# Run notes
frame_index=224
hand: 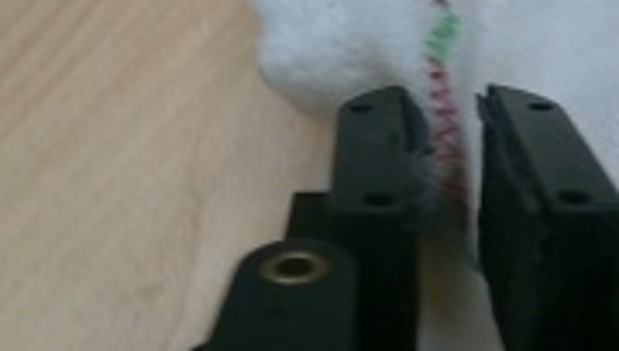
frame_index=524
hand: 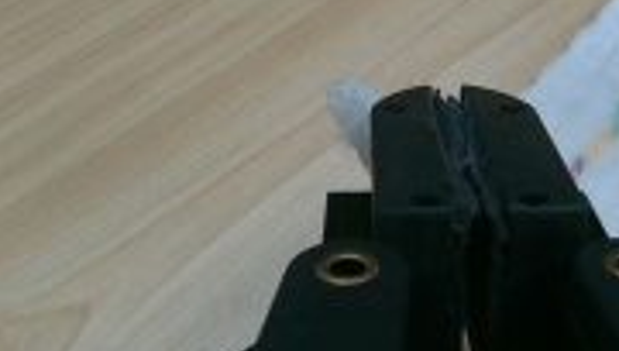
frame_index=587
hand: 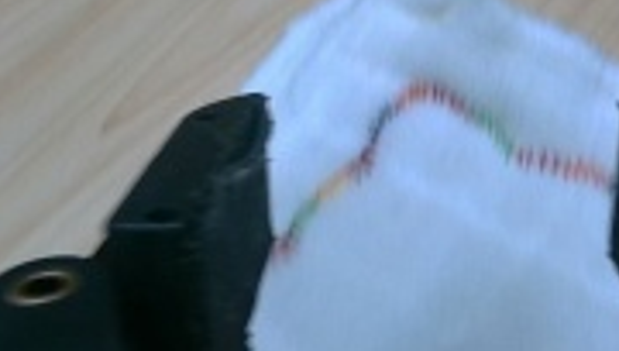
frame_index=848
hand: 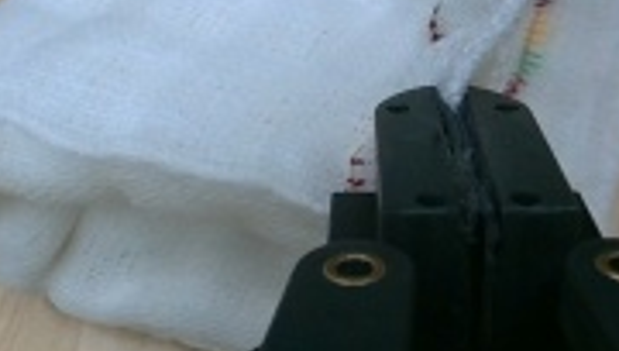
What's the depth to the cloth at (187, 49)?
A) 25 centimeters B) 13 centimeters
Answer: B
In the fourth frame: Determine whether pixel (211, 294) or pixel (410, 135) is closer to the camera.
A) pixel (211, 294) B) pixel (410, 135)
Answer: B
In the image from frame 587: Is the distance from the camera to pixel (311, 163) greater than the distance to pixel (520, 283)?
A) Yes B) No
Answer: A
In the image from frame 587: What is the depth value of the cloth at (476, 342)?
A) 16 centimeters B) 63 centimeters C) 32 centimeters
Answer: A
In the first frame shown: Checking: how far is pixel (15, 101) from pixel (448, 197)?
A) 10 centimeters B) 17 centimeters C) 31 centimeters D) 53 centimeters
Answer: A
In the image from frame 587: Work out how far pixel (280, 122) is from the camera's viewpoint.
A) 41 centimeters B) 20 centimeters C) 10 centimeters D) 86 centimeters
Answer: B
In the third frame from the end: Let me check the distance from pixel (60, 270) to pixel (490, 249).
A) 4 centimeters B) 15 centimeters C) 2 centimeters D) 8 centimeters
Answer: B
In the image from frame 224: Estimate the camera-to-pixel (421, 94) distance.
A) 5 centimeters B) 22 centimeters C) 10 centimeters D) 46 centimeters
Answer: C
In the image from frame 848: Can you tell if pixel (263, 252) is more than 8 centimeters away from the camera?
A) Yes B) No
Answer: A
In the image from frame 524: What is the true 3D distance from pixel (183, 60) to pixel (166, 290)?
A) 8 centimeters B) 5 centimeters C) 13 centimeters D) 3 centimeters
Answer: A
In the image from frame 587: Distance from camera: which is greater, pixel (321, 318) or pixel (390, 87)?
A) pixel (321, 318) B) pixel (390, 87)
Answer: B
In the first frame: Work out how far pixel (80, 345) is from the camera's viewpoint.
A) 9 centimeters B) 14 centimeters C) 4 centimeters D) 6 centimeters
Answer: B
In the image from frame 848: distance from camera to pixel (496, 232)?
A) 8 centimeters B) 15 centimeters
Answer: A
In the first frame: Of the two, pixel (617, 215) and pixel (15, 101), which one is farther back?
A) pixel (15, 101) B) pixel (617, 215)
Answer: A
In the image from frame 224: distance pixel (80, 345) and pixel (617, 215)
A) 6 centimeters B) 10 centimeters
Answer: B
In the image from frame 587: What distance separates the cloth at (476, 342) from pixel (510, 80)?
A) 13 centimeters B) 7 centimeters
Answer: B
